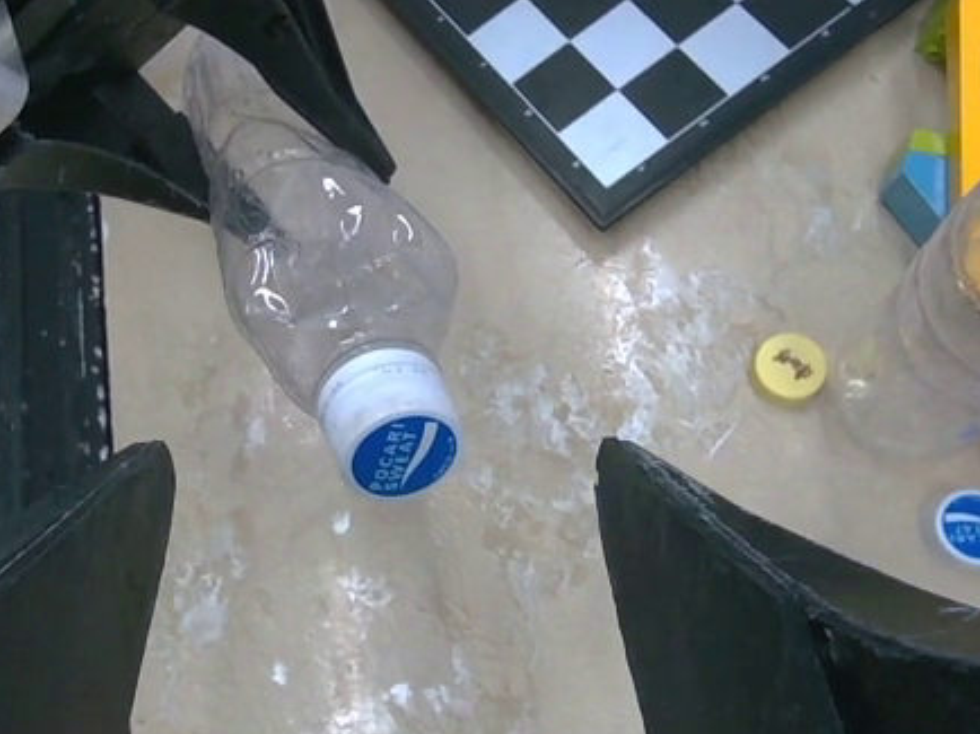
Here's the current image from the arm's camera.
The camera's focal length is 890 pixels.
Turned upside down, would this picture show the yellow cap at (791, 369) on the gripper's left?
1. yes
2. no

1. yes

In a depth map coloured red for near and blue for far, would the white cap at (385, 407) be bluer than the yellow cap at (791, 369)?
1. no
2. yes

1. no

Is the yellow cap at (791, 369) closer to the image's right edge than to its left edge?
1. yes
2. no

1. yes

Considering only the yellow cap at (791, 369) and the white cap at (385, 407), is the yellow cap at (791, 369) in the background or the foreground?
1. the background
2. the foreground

1. the background

